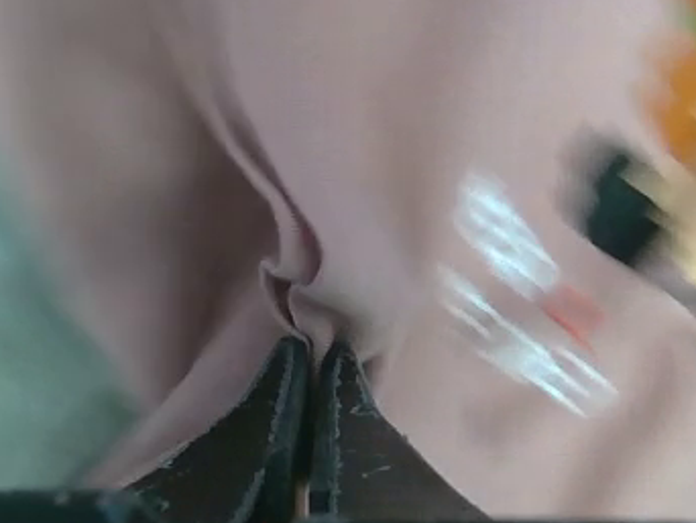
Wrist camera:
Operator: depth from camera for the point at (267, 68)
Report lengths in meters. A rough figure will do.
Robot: ~0.17 meters
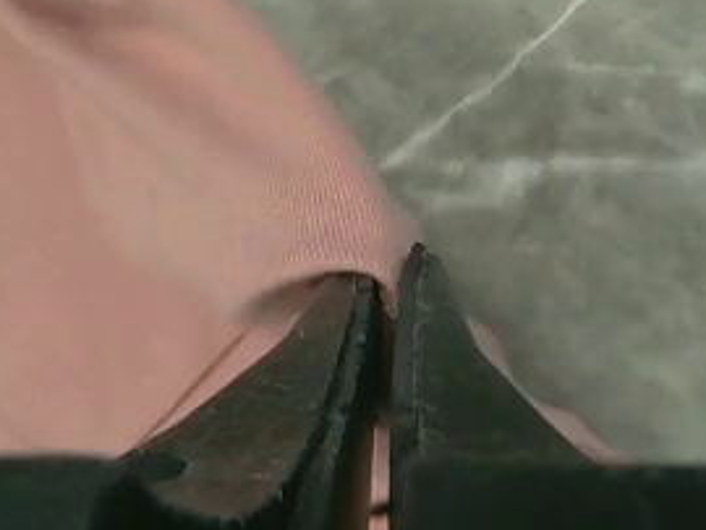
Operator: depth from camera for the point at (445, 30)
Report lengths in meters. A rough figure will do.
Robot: ~0.32 meters
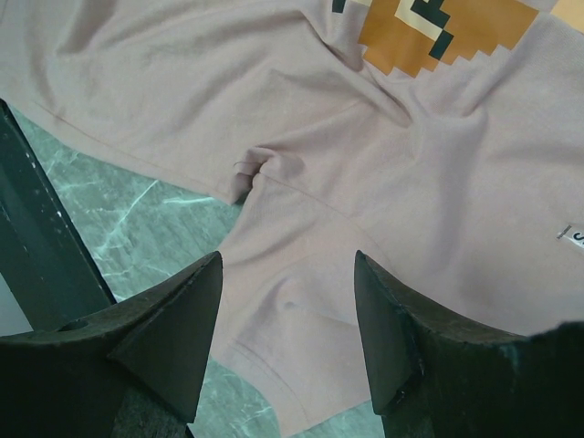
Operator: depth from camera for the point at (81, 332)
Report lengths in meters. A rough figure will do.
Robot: ~0.07 meters
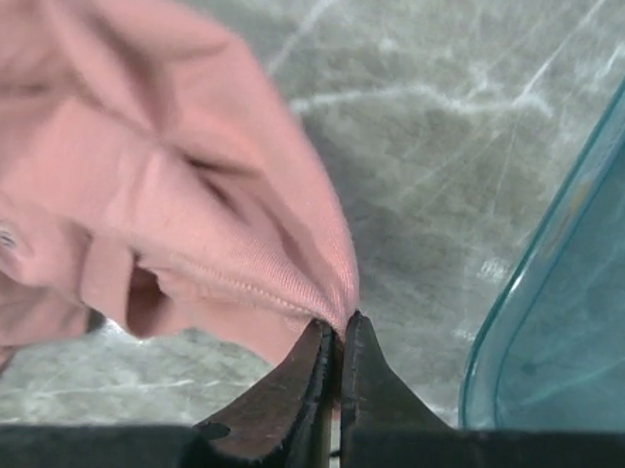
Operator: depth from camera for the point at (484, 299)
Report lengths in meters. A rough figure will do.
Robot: ~0.32 meters
